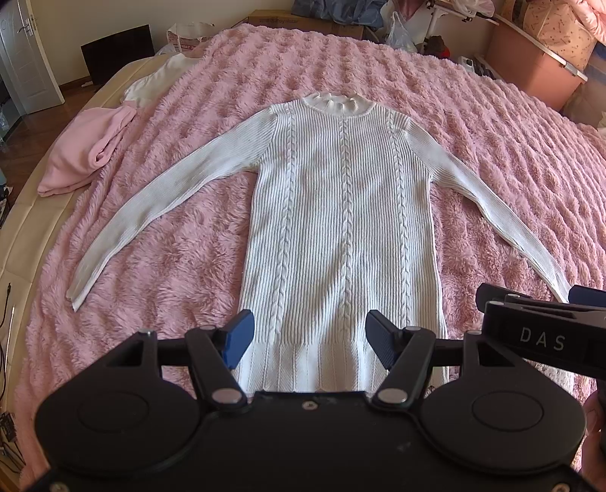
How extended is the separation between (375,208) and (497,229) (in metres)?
0.249

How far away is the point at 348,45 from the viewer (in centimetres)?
78.3

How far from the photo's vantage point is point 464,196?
1.579ft

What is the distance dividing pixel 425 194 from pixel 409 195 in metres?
0.032

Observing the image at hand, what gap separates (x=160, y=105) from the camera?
0.525m

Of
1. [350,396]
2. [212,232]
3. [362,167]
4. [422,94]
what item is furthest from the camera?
[422,94]

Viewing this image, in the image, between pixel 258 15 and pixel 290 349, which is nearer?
pixel 290 349

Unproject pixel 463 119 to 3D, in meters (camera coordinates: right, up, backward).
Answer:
(0.400, 0.337, -0.613)

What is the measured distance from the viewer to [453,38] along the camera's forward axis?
4.029 feet

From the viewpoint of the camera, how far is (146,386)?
0.184 ft

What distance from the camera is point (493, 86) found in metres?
0.783

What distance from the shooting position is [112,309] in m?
0.329

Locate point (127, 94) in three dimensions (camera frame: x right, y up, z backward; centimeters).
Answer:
(-56.1, 46.5, -63.3)

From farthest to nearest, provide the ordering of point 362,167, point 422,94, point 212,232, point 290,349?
point 422,94 > point 362,167 > point 212,232 > point 290,349

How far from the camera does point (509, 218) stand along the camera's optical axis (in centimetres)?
46.9

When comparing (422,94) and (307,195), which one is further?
(422,94)

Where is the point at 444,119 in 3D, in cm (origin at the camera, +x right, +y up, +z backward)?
(32.4, 31.0, -58.4)

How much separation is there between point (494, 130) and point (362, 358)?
692 millimetres

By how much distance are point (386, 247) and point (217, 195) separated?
0.280 m

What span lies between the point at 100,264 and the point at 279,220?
302 mm

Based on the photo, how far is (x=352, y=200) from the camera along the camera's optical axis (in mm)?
453

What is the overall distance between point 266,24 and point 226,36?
0.738m
